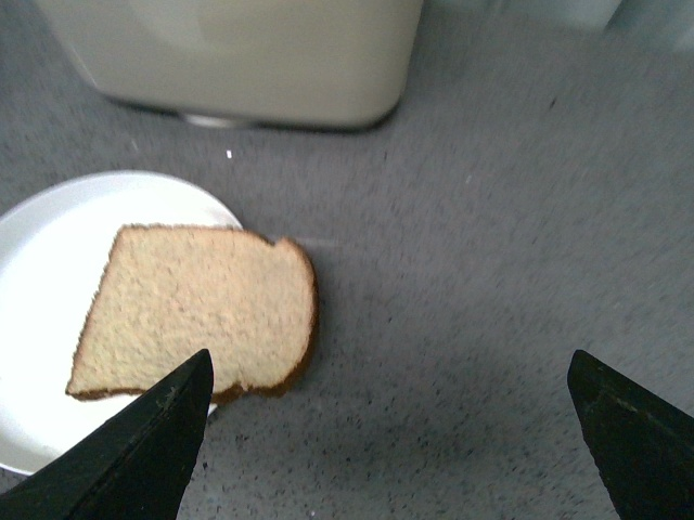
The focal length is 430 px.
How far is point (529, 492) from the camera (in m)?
0.236
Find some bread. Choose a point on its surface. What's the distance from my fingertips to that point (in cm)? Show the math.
Where the fingertips would meet: pixel (381, 362), depth ≈ 10.0 cm
Bread: pixel (184, 289), depth ≈ 24.9 cm
Forward = object depth − fingertip depth = 24.9 − 10.0 = 14.9 cm
Right of the fingertips ≈ -10.2 cm
Down from the fingertips ≈ -0.8 cm
Straight-line distance = √(forward² + right² + down²) = √(14.9² + (-10.2)² + (-0.8)²) = 18.1 cm
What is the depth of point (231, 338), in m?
0.232
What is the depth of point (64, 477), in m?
0.062
